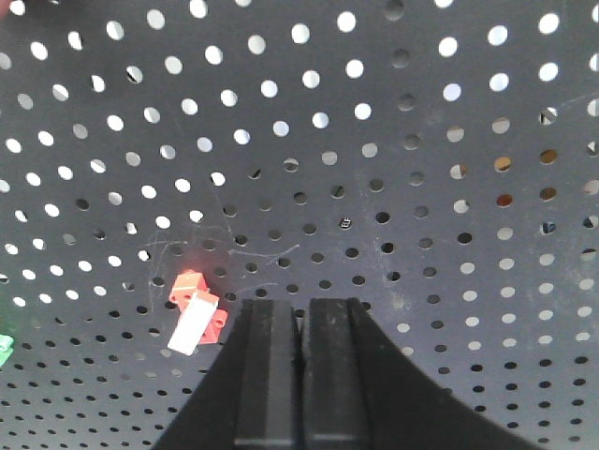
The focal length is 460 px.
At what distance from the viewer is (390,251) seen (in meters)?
0.206

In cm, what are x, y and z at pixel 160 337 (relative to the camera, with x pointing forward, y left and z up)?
(25.1, 7.4, -6.9)

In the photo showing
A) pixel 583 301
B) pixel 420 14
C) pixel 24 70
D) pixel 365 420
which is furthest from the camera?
pixel 583 301

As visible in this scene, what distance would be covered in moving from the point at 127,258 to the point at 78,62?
93 millimetres

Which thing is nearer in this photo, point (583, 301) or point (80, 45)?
point (80, 45)

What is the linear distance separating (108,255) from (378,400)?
18.1 cm

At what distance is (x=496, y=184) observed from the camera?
0.184 m

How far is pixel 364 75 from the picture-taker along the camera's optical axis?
16.9cm

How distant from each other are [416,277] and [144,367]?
0.535 feet

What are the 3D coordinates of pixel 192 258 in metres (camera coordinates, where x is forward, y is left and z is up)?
(0.221, 0.050, -0.023)

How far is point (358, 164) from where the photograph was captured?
0.613ft

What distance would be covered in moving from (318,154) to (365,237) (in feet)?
0.146

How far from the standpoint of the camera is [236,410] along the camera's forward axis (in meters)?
0.081

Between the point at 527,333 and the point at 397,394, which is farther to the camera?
the point at 527,333

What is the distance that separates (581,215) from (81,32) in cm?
20.7

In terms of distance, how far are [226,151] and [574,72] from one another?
0.131 metres

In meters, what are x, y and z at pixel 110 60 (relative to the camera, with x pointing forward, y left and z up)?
(0.177, 0.071, 0.057)

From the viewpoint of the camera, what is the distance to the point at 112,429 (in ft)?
0.995

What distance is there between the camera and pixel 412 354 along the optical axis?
0.771 ft

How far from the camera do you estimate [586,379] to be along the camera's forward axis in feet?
0.754

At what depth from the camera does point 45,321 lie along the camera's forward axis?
255 millimetres

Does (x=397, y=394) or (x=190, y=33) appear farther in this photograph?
(x=190, y=33)

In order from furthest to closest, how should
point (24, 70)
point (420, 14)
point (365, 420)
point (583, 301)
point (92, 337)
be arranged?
point (92, 337), point (583, 301), point (24, 70), point (420, 14), point (365, 420)
